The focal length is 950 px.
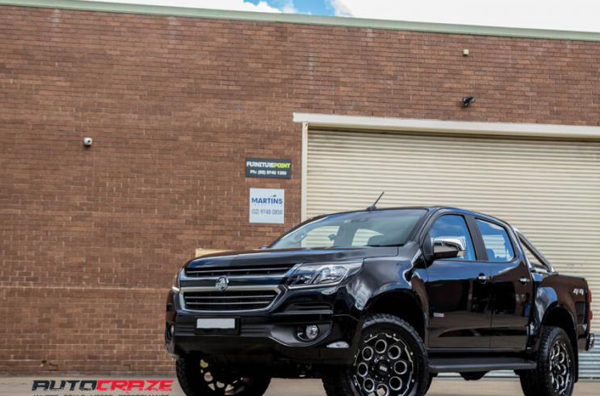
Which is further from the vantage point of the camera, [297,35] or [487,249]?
[297,35]

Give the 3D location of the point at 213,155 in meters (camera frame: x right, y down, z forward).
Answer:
(-1.55, -0.76, 17.12)

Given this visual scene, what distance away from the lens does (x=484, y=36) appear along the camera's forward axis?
18416 mm

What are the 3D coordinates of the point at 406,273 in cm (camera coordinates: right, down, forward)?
(92, 66, 826)

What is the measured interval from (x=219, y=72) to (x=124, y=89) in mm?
1738

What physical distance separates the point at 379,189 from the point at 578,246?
13.6 ft

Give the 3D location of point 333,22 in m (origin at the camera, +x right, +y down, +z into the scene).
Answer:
(0.63, -3.31, 17.93)

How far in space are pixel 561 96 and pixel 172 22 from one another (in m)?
7.61

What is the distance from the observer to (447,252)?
860cm

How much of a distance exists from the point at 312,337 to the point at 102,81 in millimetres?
10695

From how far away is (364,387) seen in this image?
779 centimetres

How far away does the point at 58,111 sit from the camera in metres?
16.9

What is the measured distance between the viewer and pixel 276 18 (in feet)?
58.1

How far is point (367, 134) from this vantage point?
18092 millimetres

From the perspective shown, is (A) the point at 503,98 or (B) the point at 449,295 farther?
(A) the point at 503,98

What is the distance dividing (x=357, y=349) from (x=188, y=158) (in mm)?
9951

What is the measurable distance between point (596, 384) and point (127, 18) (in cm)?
1063

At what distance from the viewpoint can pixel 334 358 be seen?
24.7 ft

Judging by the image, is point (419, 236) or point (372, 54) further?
point (372, 54)

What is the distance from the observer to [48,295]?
1639 cm

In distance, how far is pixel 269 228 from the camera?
17079 mm
